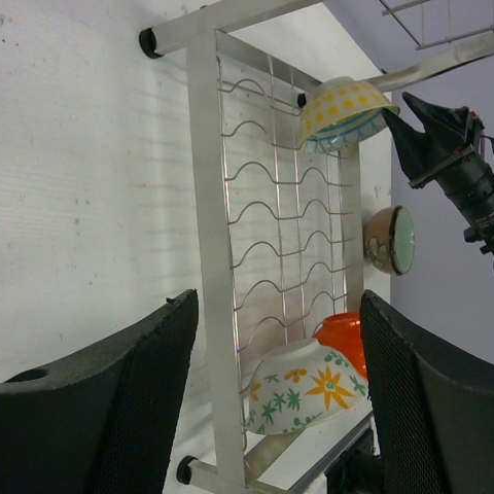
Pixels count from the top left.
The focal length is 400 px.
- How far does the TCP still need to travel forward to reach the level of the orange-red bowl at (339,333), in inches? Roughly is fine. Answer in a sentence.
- The approach depth from the fingertips to the orange-red bowl at (339,333) is about 6 inches.
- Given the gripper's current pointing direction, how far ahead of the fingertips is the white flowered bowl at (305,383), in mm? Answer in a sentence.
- To be level with the white flowered bowl at (305,383), the gripper must still advance 59 millimetres.
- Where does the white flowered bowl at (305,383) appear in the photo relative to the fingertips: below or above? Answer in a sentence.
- In the photo, the white flowered bowl at (305,383) is below the fingertips.
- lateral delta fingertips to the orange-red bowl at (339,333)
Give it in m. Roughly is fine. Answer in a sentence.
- The TCP must translate sideways to align with the orange-red bowl at (339,333), by 0.06 metres to the right.
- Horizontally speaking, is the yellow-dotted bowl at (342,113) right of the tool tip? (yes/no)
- yes
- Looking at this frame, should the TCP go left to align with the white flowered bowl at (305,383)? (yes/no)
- no
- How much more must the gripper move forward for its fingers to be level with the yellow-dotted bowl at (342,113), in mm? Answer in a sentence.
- Along the gripper's pointing direction, the yellow-dotted bowl at (342,113) lies ahead of the fingertips by 293 millimetres.
